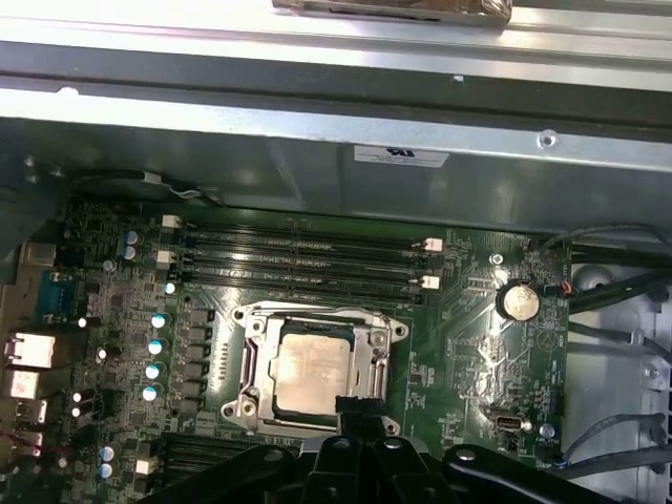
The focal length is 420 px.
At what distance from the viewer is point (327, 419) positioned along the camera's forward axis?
9.28 inches

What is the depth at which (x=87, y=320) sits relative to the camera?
0.24 m

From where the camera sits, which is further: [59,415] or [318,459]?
[59,415]

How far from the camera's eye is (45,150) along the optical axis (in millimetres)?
178

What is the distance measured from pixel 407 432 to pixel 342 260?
0.11m

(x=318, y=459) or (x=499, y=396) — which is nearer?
(x=318, y=459)

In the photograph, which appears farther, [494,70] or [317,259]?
[317,259]

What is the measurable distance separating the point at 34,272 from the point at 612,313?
0.34 metres

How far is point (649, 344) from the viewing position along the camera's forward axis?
24.6 cm

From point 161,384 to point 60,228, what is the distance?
0.365 feet

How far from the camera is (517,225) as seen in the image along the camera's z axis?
227 mm

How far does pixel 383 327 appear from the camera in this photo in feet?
0.79

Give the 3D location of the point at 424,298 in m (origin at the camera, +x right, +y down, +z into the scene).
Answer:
(0.052, 0.024, 0.243)

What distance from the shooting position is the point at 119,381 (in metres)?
0.25

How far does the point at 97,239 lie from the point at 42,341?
6.6 cm

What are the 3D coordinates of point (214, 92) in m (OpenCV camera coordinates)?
(-0.029, -0.040, 0.100)

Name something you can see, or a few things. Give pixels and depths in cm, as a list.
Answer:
- cpu (311, 370): 23.5 cm
- coin battery (517, 303): 23.6 cm

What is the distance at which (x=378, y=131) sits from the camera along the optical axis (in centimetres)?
9.9
